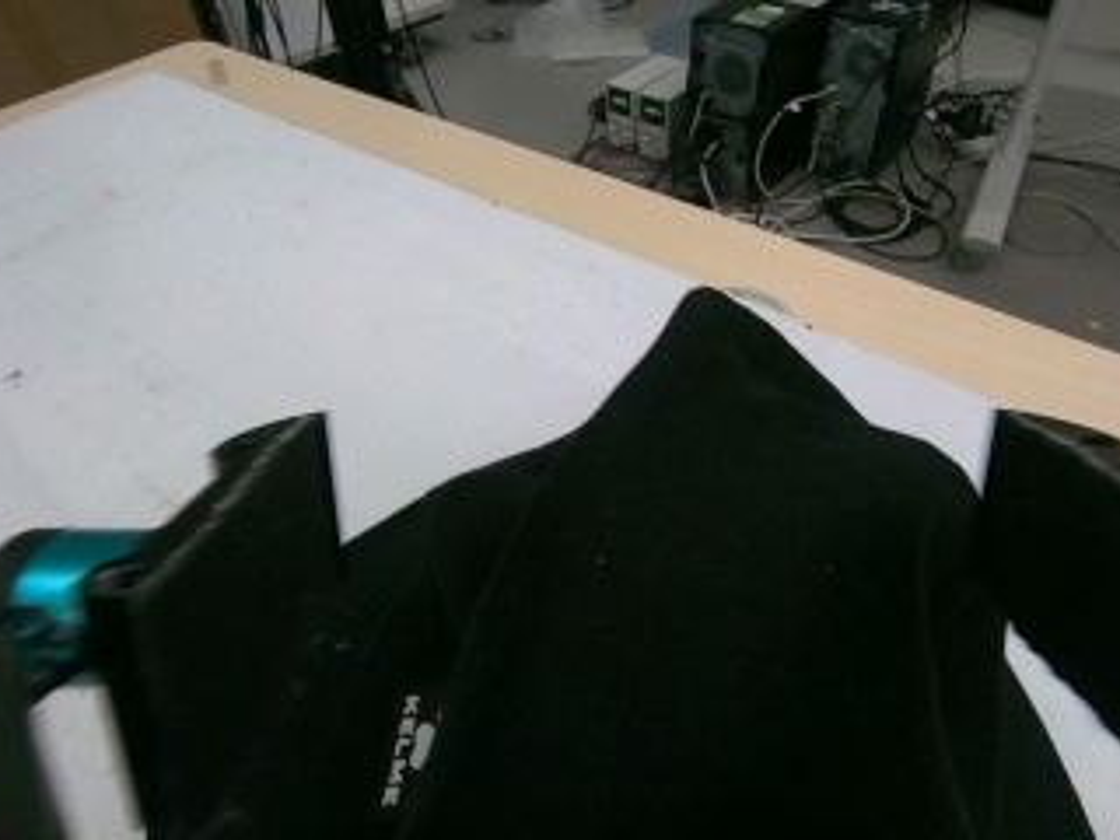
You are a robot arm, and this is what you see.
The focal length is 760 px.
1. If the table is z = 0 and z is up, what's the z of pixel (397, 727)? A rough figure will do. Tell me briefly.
Measured up from the table, pixel (397, 727) is at 2 inches.
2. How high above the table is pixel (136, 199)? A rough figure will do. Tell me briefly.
Pixel (136, 199) is 0 inches above the table.
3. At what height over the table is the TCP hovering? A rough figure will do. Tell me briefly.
The fingertips are 6 inches off the table.
